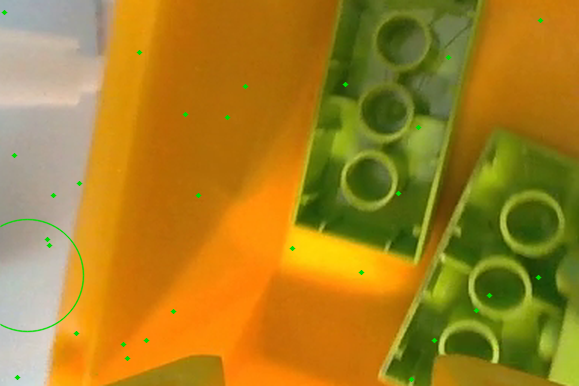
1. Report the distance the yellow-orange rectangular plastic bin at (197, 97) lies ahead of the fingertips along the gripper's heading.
3.0 centimeters.
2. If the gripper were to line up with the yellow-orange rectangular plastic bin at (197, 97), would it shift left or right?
Left.
